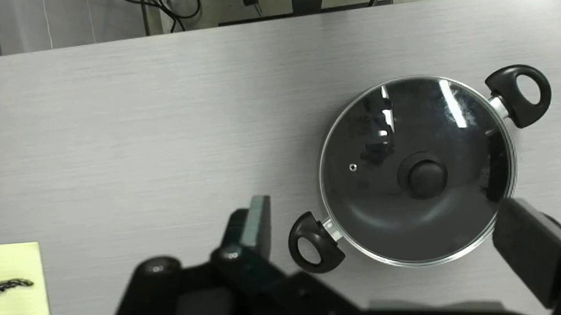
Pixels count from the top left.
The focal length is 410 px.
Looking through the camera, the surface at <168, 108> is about sixty-six centimetres away.
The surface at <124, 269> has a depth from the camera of seventy centimetres.
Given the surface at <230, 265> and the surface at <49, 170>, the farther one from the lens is the surface at <49, 170>.
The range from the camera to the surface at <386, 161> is fifty-four centimetres.
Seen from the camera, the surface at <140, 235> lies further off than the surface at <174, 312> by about sixty centimetres.
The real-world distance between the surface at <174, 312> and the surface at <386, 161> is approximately forty-seven centimetres.
